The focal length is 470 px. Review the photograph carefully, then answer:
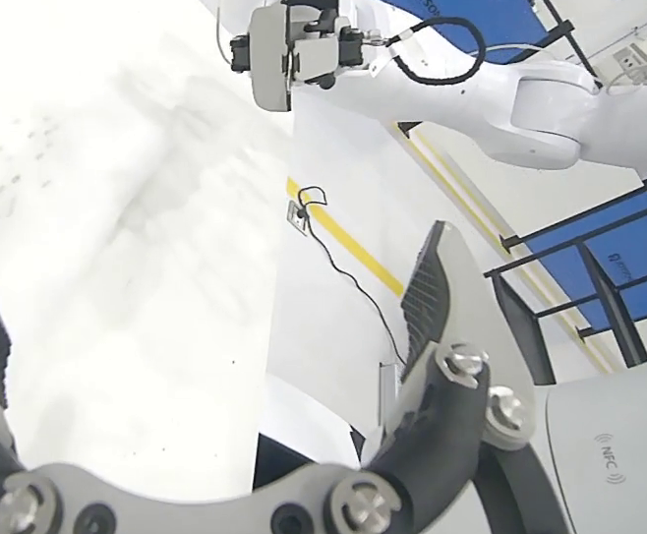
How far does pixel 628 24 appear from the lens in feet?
16.249

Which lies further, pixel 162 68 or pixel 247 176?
pixel 247 176

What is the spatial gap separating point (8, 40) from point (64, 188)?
0.446 feet

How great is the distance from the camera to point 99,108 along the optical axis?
37.6 cm

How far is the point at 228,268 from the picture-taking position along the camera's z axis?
45.6 cm

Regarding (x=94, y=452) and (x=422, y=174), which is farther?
(x=422, y=174)

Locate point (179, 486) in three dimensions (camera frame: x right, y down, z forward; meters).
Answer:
(-0.098, 0.152, 0.327)

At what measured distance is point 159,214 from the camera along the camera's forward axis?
1.309 feet

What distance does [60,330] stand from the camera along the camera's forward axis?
0.927ft

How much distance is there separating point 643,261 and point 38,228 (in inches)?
137.25

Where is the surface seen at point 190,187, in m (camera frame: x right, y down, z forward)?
(-0.129, -0.077, 0.448)

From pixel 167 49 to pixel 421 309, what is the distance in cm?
50.1

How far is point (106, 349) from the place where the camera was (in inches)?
12.17

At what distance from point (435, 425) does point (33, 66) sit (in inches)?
15.49

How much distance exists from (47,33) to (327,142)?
232.7cm

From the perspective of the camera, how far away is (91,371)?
0.295 meters

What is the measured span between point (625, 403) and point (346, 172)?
2274 millimetres

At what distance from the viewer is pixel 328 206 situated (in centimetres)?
230.2

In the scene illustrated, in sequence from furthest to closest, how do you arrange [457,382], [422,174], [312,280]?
[422,174], [312,280], [457,382]

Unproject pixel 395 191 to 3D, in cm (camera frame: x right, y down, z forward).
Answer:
(44.4, -47.5, 308.4)

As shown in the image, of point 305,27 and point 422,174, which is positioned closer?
point 305,27

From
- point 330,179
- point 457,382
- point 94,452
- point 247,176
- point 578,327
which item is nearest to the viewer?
point 457,382

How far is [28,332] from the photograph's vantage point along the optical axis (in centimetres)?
26.2
